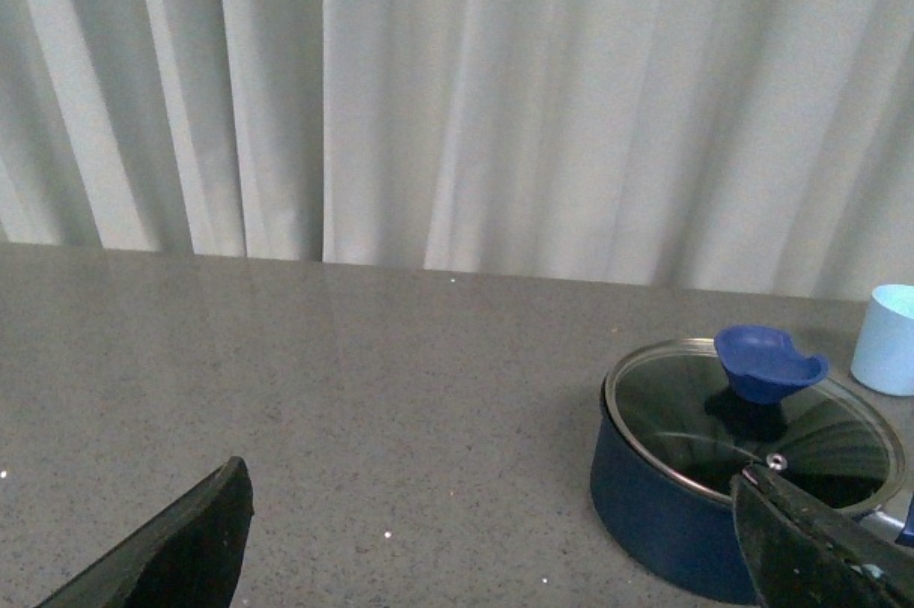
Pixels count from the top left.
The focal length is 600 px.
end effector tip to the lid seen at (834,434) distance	36.7 centimetres
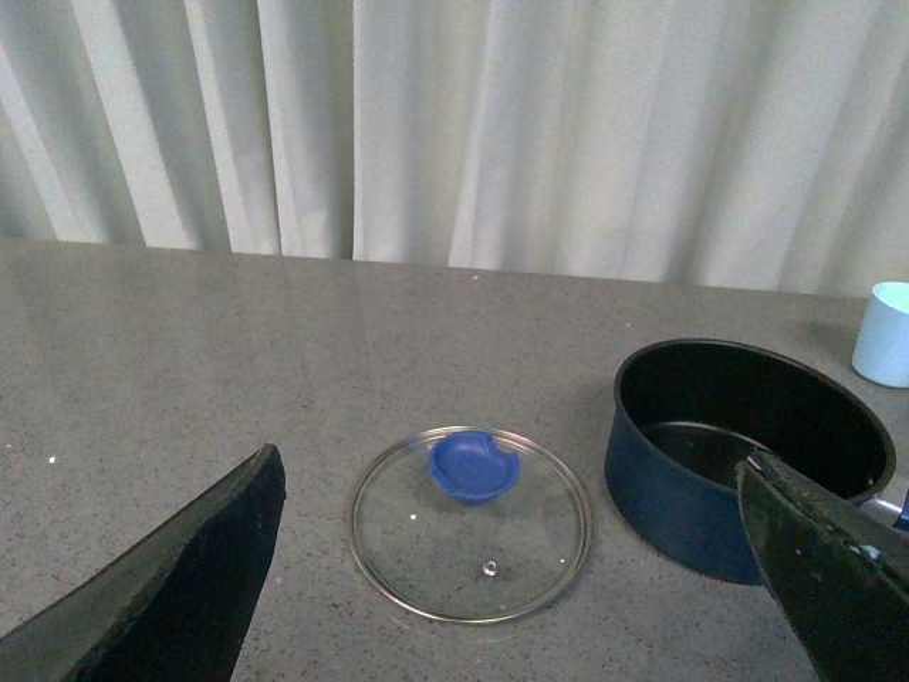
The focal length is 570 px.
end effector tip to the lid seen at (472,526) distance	30.8 centimetres
